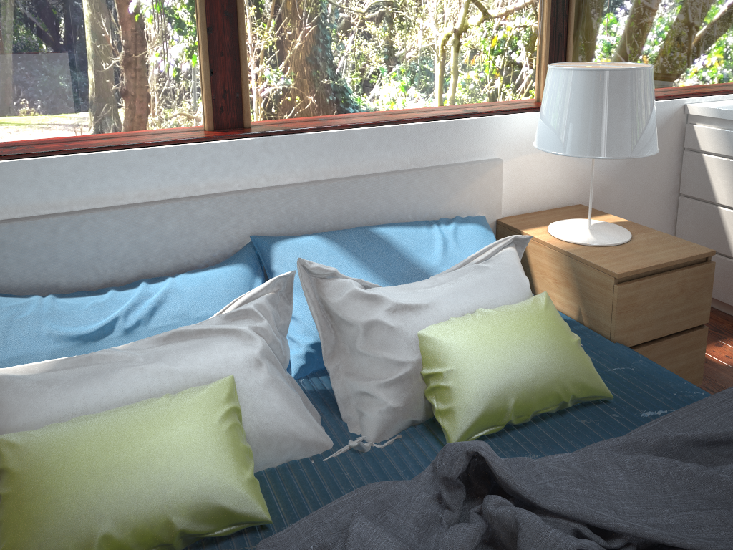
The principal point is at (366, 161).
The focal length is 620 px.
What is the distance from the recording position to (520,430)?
1.48 metres

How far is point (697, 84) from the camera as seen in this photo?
9.70ft

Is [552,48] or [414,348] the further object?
[552,48]

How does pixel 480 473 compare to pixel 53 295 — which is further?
pixel 53 295

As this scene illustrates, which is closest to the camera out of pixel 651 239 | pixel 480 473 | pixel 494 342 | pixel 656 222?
pixel 480 473

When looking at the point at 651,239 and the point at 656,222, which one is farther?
the point at 656,222

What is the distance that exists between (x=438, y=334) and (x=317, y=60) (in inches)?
40.8

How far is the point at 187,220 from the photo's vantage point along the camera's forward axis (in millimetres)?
1873

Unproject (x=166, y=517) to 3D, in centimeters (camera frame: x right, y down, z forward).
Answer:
(-36, 63, 111)

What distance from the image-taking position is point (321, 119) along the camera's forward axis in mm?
2184

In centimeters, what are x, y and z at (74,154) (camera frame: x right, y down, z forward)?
(-82, -2, 175)

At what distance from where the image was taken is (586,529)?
0.99m

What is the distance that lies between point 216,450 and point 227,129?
1073 mm

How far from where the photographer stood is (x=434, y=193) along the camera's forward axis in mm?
2230

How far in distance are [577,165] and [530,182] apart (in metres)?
0.24

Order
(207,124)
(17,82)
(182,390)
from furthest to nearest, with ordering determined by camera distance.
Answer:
1. (207,124)
2. (17,82)
3. (182,390)

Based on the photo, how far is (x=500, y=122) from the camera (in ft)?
7.67

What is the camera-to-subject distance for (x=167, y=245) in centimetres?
186

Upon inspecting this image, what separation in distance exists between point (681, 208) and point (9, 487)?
106 inches

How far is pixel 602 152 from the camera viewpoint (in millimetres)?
1948

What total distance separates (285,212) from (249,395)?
707 millimetres

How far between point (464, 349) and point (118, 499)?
0.79 metres

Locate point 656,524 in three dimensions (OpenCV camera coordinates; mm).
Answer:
(475, 594, 1022)
